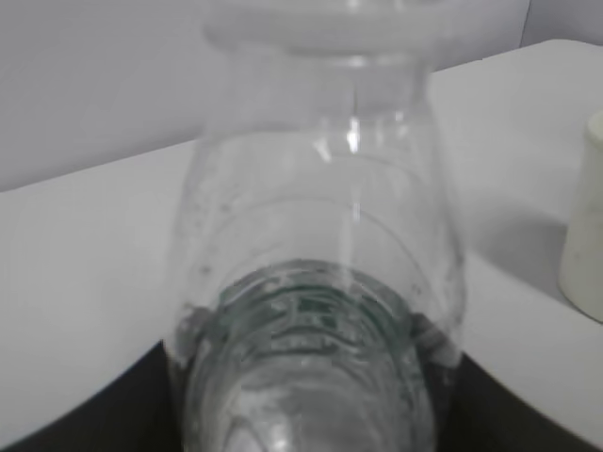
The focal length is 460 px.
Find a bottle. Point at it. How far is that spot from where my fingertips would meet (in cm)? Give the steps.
Where the fingertips would meet: at (310, 332), depth ≈ 12.0 cm
Bottle: at (296, 218), depth ≈ 29.0 cm
Forward = object depth - fingertip depth = 29.0 - 12.0 = 17.0 cm
Right of the fingertips ≈ -0.6 cm
Down from the fingertips ≈ -2.6 cm
Distance = sqrt(forward^2 + right^2 + down^2) = sqrt(17.0^2 + (-0.6)^2 + (-2.6)^2) = 17.2 cm
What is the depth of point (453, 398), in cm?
8.3
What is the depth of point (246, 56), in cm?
41.1
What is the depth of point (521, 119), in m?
0.433
